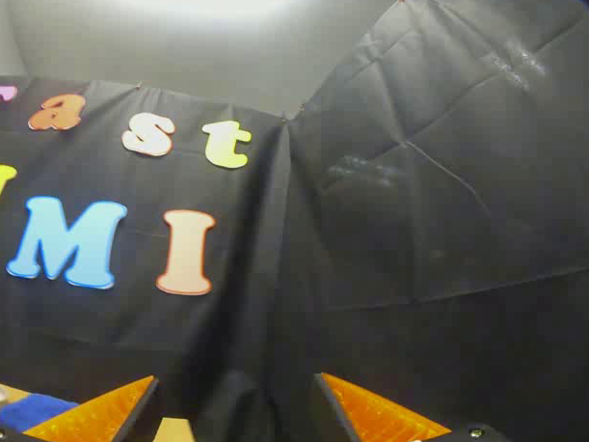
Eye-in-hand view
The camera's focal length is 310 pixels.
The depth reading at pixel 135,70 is 0.613 meters.
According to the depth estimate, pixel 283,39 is 0.581 meters from the camera.
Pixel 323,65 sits 0.614 meters from the camera.
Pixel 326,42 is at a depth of 0.577 meters.
